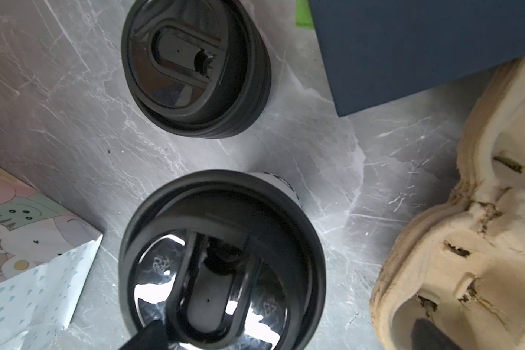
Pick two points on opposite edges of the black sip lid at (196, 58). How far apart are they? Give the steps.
True size ≈ 8.3 cm
Opposite edges: (129, 87), (258, 32)
Size in the image = sqrt((258 - 129)^2 + (87 - 32)^2) = 140 px
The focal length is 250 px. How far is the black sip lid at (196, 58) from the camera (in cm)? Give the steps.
Depth = focal length * true size / size in the image = 250 * 8.3 / 140 = 14.8 cm
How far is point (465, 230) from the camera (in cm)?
14.8
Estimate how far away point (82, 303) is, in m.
0.249
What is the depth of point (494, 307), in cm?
17.1
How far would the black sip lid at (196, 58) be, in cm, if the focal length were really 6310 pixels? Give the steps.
Depth = focal length * true size / size in the image = 6310 * 8.3 / 140 = 374.1 cm
